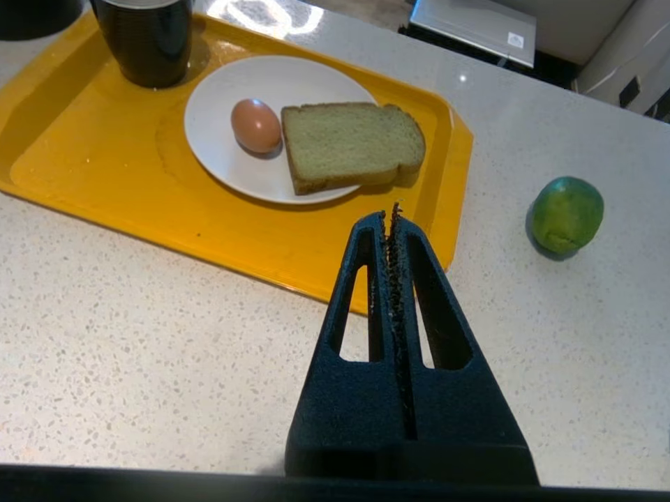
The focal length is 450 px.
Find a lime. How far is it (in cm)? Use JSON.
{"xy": [568, 206], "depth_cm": 41.5}
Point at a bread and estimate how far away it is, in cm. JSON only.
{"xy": [354, 141], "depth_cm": 42.9}
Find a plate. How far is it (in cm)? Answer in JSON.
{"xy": [286, 81], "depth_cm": 48.8}
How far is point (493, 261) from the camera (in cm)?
43.4
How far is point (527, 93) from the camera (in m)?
0.587
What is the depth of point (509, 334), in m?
0.397
